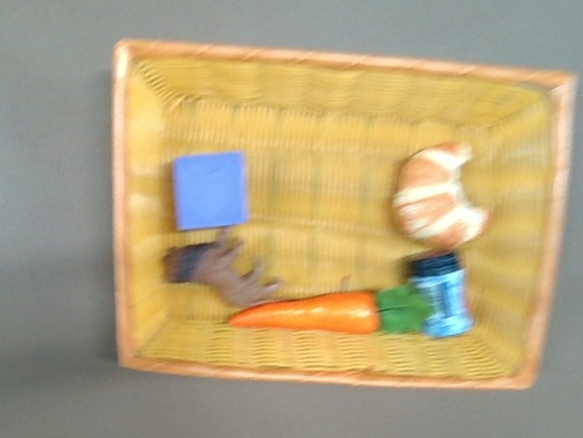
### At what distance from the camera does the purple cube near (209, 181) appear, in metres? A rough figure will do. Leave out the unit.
0.44

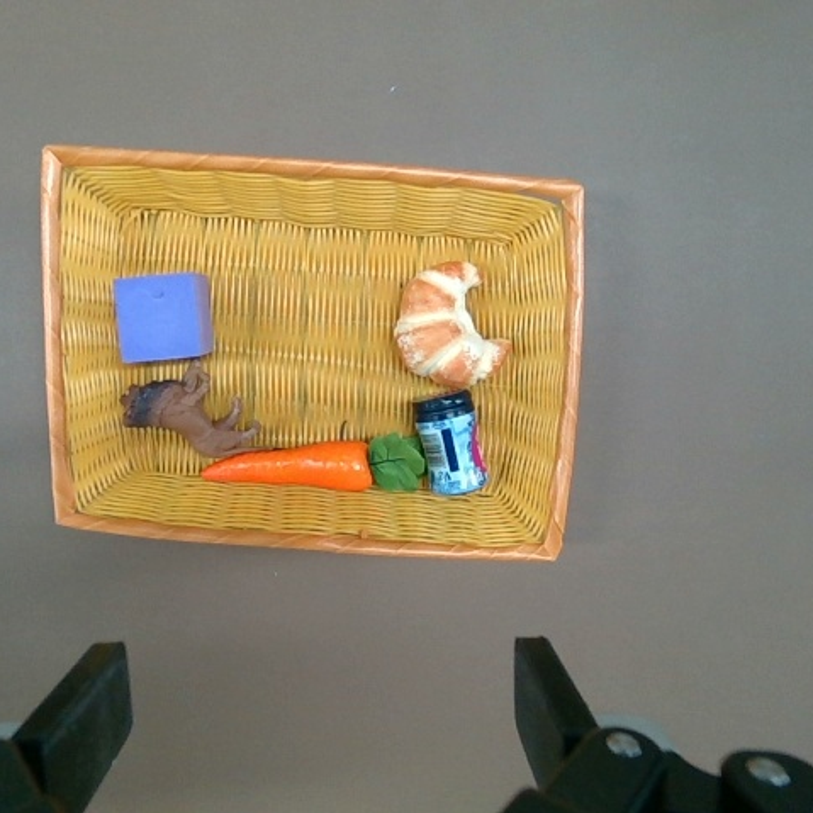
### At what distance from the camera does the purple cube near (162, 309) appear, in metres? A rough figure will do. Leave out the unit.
0.48

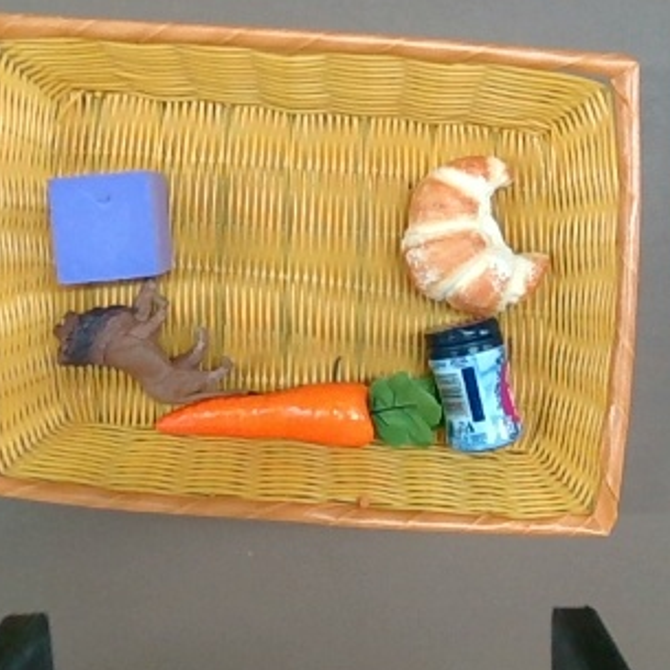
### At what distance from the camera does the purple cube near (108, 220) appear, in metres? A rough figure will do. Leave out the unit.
0.49

